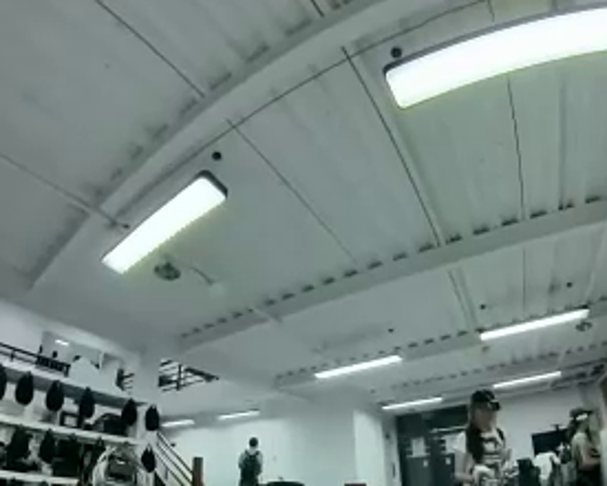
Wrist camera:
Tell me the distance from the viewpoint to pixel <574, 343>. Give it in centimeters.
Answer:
401 centimeters
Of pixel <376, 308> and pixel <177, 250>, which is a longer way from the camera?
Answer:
pixel <376, 308>
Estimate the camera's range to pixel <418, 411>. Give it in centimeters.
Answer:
436 centimeters
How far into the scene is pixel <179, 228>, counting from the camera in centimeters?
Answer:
217 centimeters
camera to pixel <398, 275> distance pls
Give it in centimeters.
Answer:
293 centimeters
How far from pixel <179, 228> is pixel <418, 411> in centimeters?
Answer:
423 centimeters
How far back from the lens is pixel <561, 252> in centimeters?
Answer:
281 centimeters
